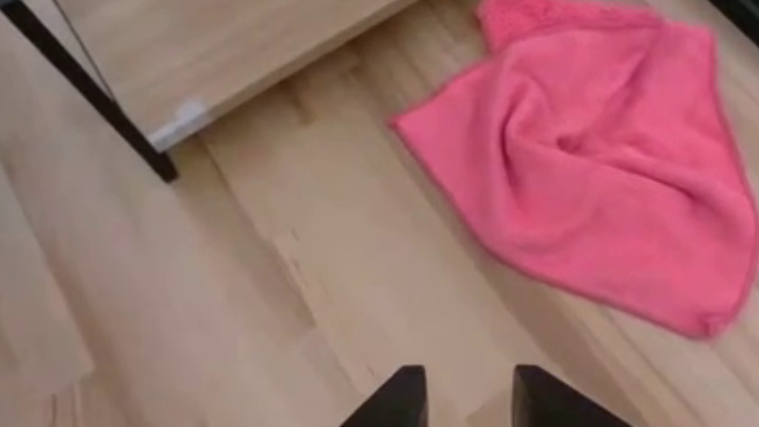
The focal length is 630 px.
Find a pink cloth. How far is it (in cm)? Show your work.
Position in the image: (571, 140)
Edges: (445, 87), (753, 205)
Apparent span = √((753 - 445)² + (205 - 87)²) = 330 px
Actual span ≈ 23.0 cm
Depth = focal length × actual span / apparent span = 630 × 23.0 / 330 = 43.9 cm
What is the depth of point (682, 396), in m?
0.395
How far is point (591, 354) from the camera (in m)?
0.407
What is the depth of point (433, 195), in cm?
45.0
